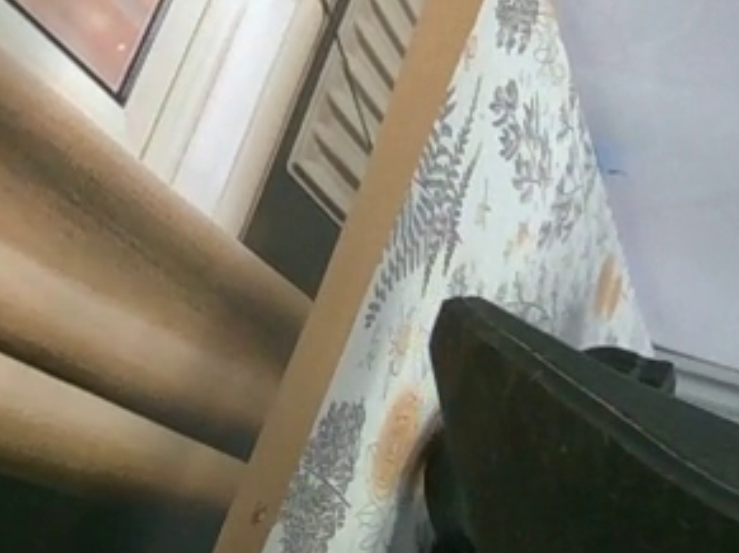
<question>Say whether the spot at x=509, y=544 sits closer to the lens than the spot at x=539, y=153 does.</question>
<answer>yep</answer>
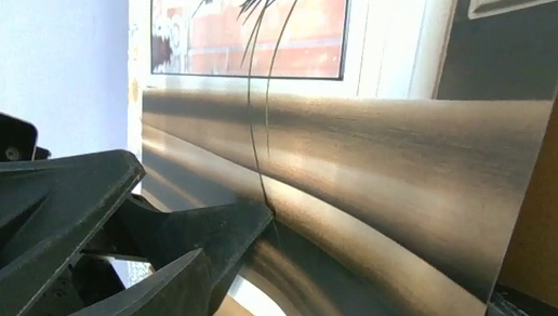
<question>Say whether the spot at x=10, y=1 sits closer to the lens than the spot at x=108, y=205 does.</question>
<answer>nope</answer>
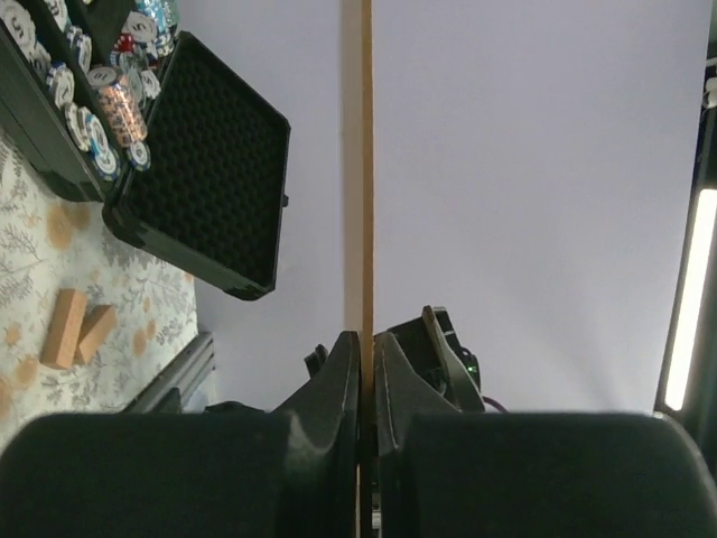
<question>Say whether the spot at x=175, y=328 sits closer to the lens than the spot at x=685, y=401 does.</question>
<answer>yep</answer>
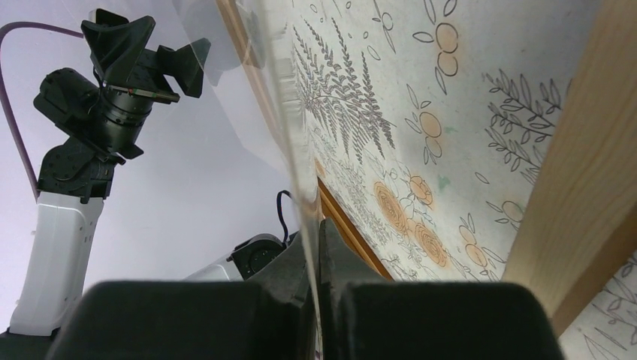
<question>Say whether the spot at x=533, y=125 sits closer to the lens than the spot at x=406, y=122 does.</question>
<answer>yep</answer>
